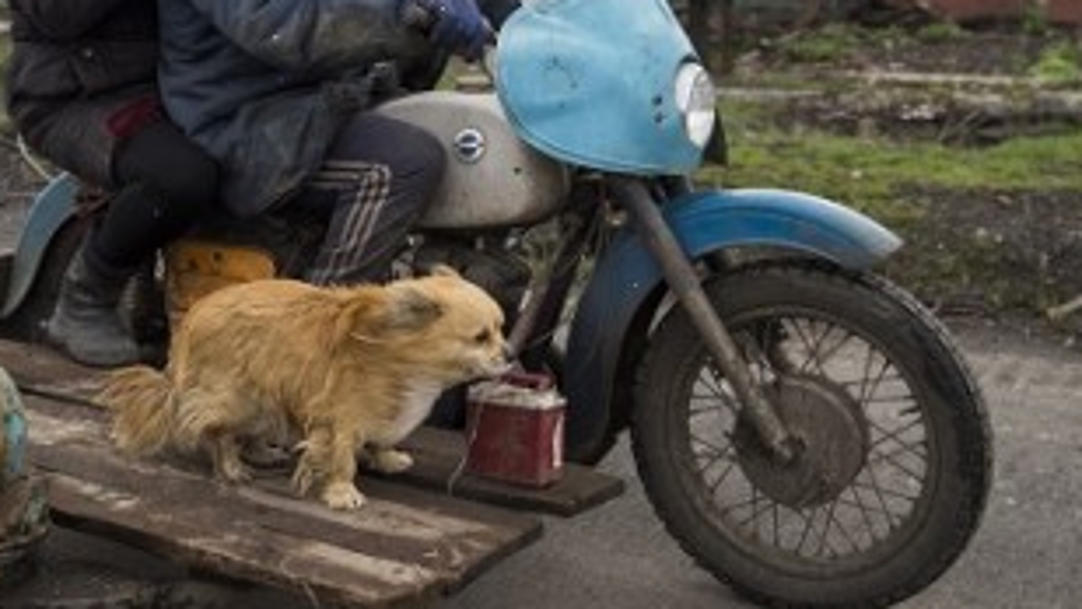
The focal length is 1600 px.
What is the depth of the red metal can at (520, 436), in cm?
338.3
